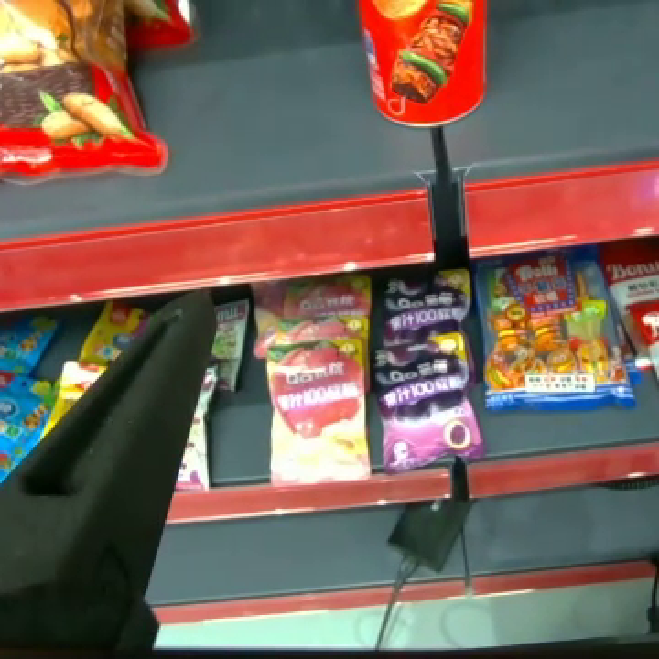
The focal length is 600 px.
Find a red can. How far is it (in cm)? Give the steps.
Position in the image: (425, 35)
Opposite edges: (368, 63), (484, 63)
Span in the image = 484 - 368 = 116 px
Real span ≈ 6.1 cm
Depth = focal length * real span / span in the image = 600 * 6.1 / 116 = 31.6 cm
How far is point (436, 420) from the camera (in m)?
0.67
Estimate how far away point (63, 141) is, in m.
0.34
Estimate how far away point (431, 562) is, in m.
0.96
